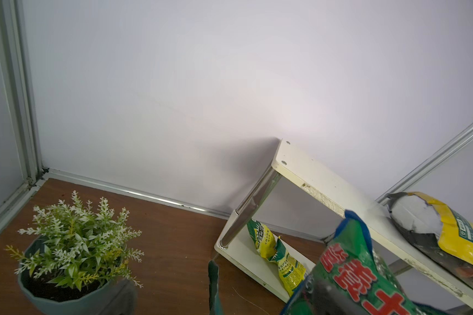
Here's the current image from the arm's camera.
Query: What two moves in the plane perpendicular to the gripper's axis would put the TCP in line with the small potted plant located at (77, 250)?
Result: left 19.7 cm and down 11.0 cm
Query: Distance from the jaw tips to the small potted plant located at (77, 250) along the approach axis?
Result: 12.2 cm
